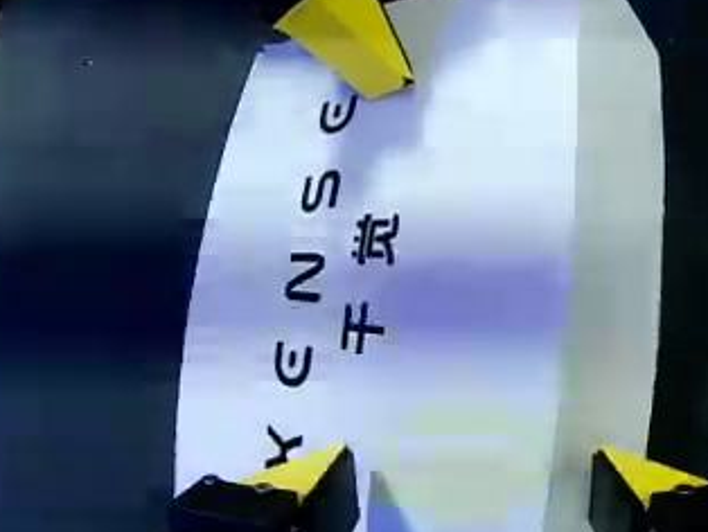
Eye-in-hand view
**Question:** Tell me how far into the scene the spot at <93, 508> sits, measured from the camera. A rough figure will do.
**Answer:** It's roughly 22 centimetres from the lens.

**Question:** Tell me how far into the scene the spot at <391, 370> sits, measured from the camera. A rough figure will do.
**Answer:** It's roughly 12 centimetres from the lens.

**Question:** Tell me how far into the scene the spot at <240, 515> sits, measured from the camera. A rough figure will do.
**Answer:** It's roughly 8 centimetres from the lens.

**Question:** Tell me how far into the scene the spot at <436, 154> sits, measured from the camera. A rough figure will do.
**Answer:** It's roughly 13 centimetres from the lens.

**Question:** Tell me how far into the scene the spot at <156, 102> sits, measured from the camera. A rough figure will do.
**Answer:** It's roughly 26 centimetres from the lens.

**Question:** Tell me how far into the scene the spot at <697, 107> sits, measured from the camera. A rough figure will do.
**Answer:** It's roughly 18 centimetres from the lens.

